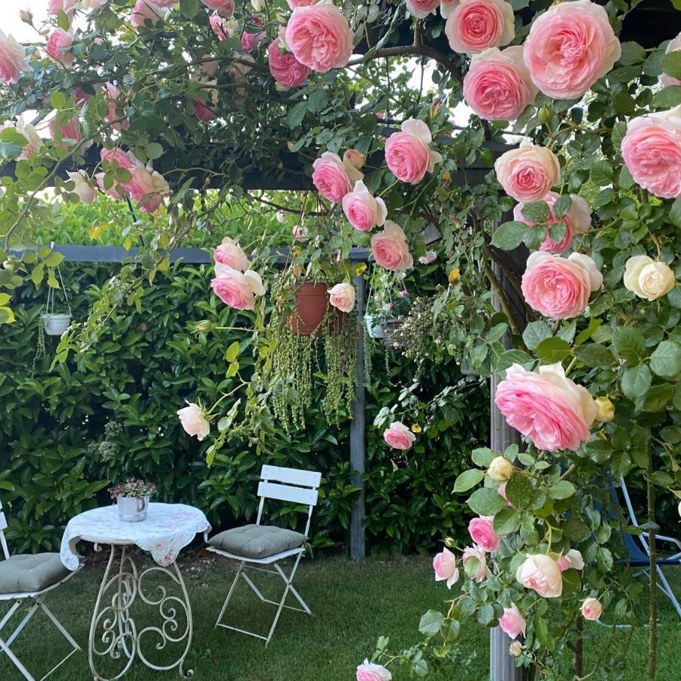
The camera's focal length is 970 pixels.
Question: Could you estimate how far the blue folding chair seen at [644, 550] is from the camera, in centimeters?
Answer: Its depth is about 445.3 centimeters.

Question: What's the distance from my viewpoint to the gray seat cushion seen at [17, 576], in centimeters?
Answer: The camera is 390.6 centimeters from the gray seat cushion seen at [17, 576].

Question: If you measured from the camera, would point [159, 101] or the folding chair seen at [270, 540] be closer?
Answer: The nearer one is point [159, 101].

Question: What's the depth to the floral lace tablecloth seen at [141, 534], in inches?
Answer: 155.5 inches or so.

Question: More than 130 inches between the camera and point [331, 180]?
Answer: no

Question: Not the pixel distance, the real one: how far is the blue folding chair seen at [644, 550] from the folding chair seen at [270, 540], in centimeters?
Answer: roughly 171.8 centimeters

